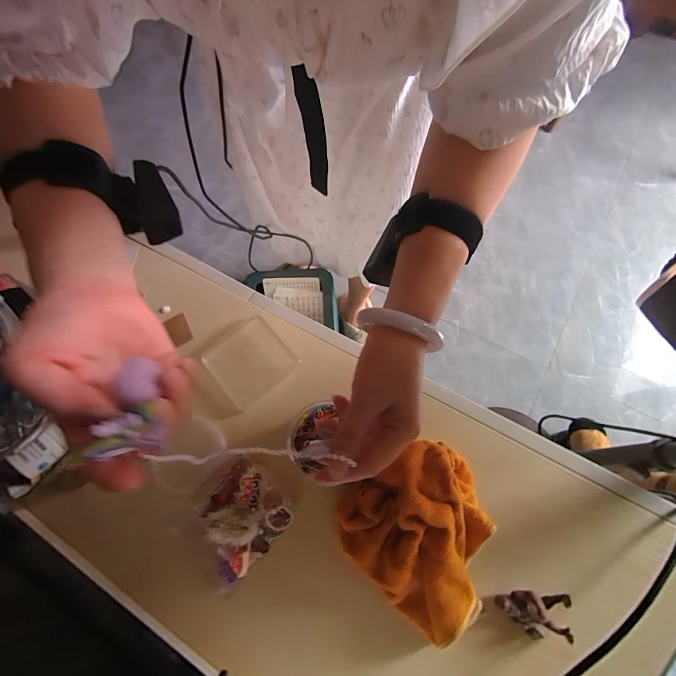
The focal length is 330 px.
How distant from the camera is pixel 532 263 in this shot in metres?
1.10

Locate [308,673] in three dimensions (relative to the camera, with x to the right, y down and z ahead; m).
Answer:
(-0.031, 0.354, 0.344)

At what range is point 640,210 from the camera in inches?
44.09

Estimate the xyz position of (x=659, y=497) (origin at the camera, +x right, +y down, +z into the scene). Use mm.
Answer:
(338, 168, 342)

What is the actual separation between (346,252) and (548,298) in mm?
734

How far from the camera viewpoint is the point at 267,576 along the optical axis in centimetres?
40.8

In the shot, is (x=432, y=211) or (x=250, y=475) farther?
(x=250, y=475)

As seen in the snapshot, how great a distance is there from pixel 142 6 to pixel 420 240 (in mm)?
253

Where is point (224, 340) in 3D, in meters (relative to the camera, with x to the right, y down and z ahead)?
(-0.146, 0.003, 0.421)

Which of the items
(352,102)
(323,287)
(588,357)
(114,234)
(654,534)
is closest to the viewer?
(114,234)

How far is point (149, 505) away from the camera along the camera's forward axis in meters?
0.44

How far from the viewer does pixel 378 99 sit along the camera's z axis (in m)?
0.41

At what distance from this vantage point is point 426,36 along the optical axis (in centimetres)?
20.5

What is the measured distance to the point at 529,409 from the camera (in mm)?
935

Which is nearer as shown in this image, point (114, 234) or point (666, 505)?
point (114, 234)

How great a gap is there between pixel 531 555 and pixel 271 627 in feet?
0.97

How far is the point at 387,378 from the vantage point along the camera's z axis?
230 millimetres

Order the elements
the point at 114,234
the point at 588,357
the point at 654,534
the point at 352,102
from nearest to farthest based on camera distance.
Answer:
the point at 114,234
the point at 654,534
the point at 352,102
the point at 588,357

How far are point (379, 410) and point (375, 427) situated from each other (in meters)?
0.01

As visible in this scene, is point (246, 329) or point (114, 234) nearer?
point (114, 234)

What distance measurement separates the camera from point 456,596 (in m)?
0.30

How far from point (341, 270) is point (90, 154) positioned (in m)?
0.58

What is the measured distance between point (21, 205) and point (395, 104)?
0.40 metres
